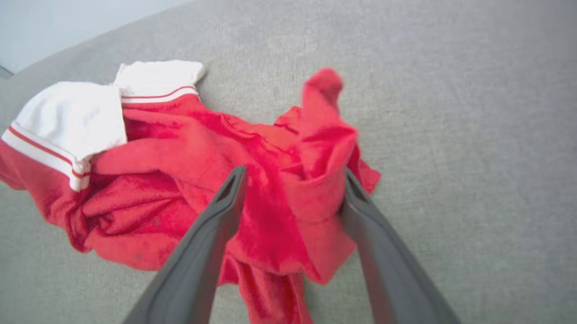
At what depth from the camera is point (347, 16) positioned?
0.227 metres

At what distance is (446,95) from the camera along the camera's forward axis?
0.162 meters

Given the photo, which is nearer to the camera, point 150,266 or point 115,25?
point 150,266

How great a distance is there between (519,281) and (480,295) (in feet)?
0.070

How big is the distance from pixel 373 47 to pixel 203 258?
0.215 meters

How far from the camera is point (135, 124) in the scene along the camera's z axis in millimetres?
190

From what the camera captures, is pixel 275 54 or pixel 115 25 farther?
pixel 115 25

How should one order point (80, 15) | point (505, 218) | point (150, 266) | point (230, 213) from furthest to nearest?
point (80, 15) → point (150, 266) → point (505, 218) → point (230, 213)

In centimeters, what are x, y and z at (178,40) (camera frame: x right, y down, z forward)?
(-14.4, -15.9, 28.6)

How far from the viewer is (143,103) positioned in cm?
19.6

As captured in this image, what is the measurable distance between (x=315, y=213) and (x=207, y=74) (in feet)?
0.676

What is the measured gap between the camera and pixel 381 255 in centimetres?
6.6

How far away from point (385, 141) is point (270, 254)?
0.109m

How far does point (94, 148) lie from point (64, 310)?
0.443 feet

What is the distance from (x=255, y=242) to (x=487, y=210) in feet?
0.449

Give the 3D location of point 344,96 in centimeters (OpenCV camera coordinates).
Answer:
(4.7, -5.2, 18.0)

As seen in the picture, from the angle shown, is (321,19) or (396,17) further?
(321,19)

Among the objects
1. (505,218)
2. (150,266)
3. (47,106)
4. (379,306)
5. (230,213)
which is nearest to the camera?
(379,306)

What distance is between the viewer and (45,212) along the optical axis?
0.175m

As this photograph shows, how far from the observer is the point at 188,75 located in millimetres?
218

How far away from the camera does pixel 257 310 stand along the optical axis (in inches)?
4.60

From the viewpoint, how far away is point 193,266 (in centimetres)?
6.2

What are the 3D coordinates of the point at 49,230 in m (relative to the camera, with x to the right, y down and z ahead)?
(-0.231, 0.069, 0.200)
